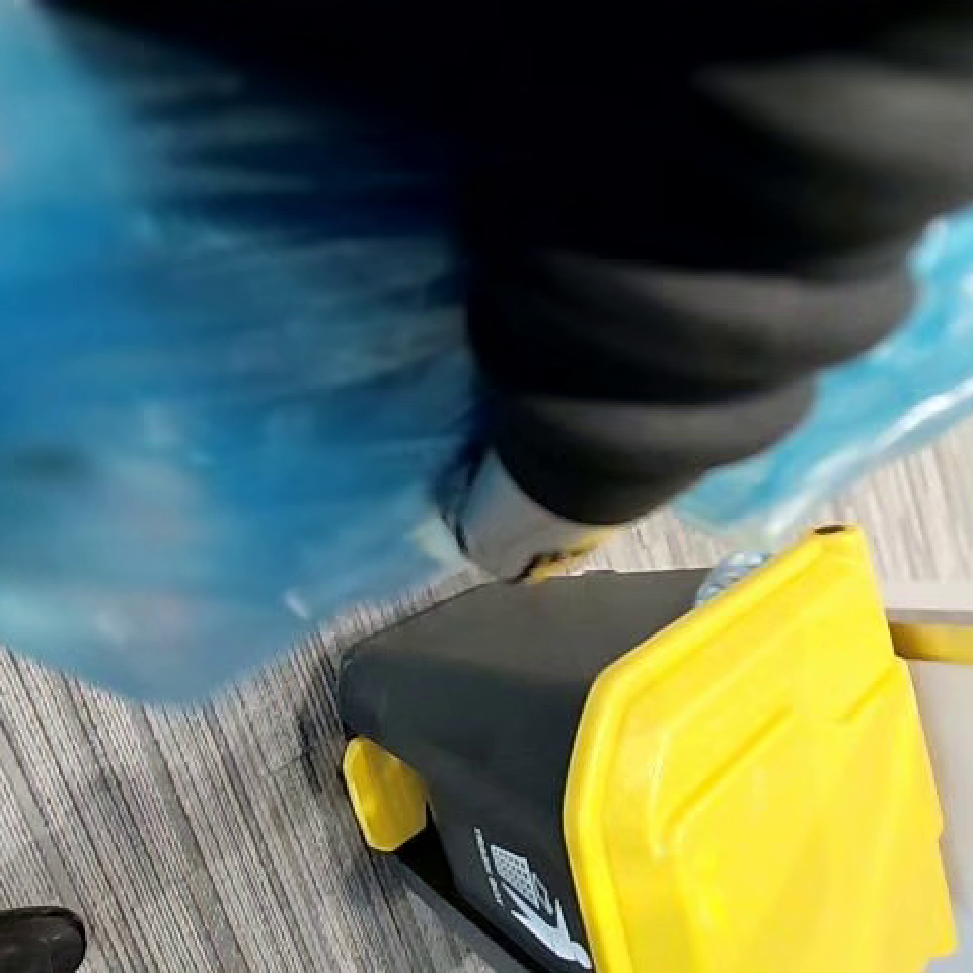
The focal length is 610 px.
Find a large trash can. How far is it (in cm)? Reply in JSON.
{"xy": [657, 785], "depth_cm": 27.3}
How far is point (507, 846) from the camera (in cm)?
38.1
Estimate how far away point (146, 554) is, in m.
0.097
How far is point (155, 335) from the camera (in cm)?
7.3
